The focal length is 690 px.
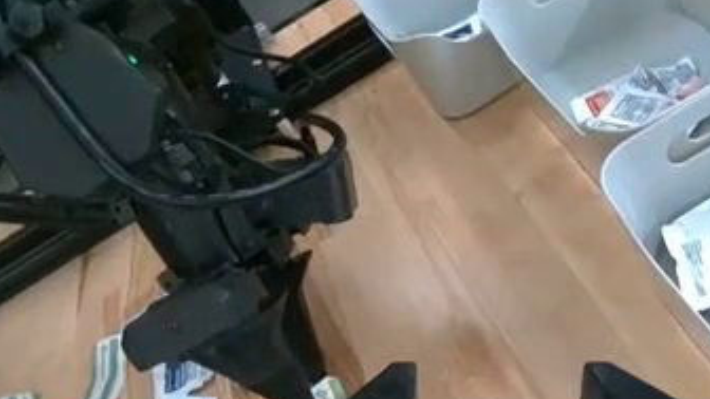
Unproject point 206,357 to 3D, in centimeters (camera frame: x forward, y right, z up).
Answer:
(30.4, -6.4, -6.9)

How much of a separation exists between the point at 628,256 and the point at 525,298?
0.062 m

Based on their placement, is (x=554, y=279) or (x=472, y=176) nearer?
(x=554, y=279)

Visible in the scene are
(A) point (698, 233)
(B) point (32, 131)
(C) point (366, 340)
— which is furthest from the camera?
(C) point (366, 340)

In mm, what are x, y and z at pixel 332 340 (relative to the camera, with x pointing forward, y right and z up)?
(430, -13, -89)

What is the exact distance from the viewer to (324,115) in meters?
0.620

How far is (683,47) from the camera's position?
0.445 m

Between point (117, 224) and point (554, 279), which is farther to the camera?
point (117, 224)

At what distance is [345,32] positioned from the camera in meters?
0.667

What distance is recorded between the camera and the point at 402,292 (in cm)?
42.9

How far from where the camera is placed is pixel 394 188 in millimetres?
503

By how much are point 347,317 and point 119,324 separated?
0.218 metres

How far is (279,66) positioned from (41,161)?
16.46 inches

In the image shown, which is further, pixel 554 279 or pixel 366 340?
pixel 366 340

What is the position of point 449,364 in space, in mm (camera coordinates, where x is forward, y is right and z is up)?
(373, 53, -92)

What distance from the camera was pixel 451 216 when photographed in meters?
0.454

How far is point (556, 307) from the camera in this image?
36.3 centimetres

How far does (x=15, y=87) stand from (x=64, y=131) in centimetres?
2.3

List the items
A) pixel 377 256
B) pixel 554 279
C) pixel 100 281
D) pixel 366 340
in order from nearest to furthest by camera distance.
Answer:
pixel 554 279, pixel 366 340, pixel 377 256, pixel 100 281

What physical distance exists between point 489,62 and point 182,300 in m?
0.283

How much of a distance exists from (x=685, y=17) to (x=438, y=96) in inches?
7.11

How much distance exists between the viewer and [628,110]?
1.393 feet

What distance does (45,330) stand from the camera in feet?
1.987
